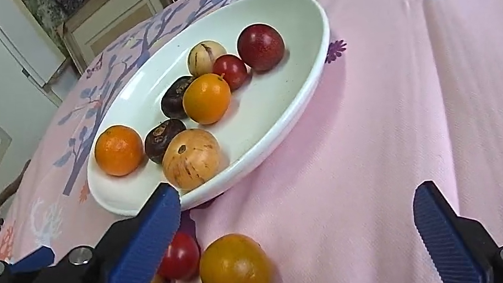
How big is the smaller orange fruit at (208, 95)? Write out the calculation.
True size ≈ 4.0 cm
Endpoints: (193, 119), (221, 77)
Size in the image = √((221 - 193)² + (119 - 77)²) = 50 px
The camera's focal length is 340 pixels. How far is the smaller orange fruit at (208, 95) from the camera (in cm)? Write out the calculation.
Distance = focal length · true size / size in the image = 340 · 4.0 / 50 = 27.2 cm
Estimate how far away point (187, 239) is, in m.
0.18
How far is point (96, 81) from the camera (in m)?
0.56
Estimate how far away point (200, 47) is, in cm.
30.6
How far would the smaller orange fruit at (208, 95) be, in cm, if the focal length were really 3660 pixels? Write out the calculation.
Distance = focal length · true size / size in the image = 3660 · 4.0 / 50 = 292.8 cm
